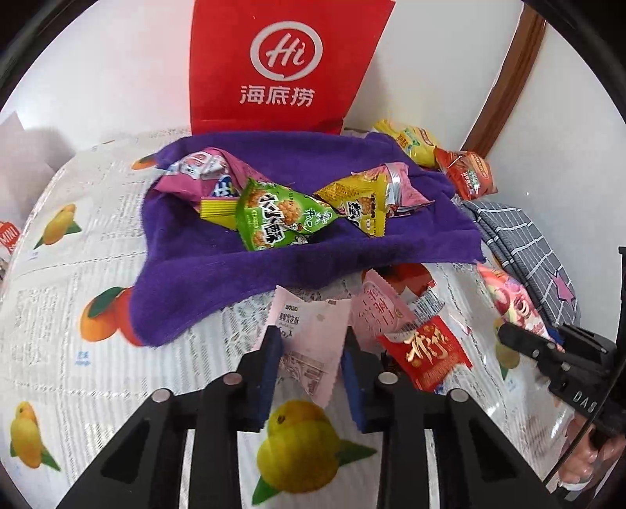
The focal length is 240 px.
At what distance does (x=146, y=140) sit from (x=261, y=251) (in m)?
0.338

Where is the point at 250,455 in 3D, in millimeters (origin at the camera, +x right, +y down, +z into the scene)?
(-36, 110, 111)

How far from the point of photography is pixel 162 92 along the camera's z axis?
25.7 cm

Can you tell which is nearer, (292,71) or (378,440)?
(378,440)

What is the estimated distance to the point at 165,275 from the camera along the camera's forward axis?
5.24 inches

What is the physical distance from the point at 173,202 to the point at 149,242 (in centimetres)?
3.8

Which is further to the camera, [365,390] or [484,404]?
[484,404]

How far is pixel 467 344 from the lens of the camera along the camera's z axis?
0.187 metres

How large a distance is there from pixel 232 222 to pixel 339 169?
0.184m

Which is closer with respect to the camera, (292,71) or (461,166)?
(292,71)

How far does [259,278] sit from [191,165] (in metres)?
0.102

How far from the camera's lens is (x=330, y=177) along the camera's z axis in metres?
0.285

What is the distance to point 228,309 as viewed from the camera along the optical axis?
16.4 cm

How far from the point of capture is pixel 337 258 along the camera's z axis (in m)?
0.177

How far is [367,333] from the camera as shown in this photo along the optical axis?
0.158 m

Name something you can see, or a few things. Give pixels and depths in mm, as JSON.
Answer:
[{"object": "pale pink packet", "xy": [313, 337], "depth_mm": 111}, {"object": "purple towel", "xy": [313, 251], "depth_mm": 168}]

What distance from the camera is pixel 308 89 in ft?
0.796

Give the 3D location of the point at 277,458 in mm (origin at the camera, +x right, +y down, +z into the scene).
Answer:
(-19, 113, 113)
